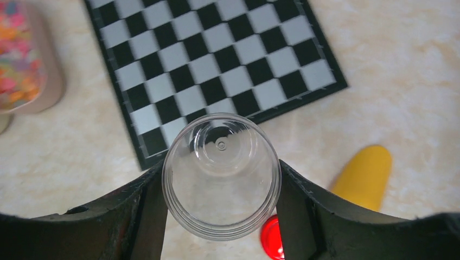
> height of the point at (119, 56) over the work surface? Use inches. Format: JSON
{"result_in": 0.8}
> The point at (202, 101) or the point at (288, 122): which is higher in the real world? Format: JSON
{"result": "point at (202, 101)"}
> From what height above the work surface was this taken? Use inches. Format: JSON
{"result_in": 13.7}
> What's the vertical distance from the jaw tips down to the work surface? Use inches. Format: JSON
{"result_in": 7.9}
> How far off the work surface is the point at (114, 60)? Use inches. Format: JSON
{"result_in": 0.8}
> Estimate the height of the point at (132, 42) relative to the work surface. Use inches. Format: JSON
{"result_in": 0.8}
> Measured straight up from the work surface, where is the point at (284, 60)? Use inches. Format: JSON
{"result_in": 0.8}
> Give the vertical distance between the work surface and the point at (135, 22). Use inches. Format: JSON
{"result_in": 0.8}
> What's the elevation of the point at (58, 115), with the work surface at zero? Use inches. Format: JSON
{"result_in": 0.0}
